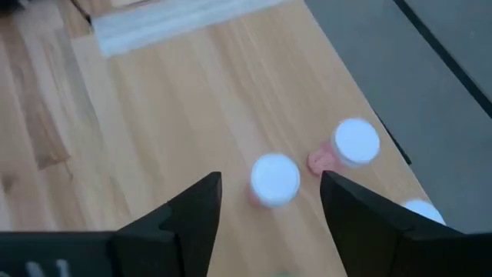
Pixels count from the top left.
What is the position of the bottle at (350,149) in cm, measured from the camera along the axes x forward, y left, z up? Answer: (14.0, -5.7, -0.6)
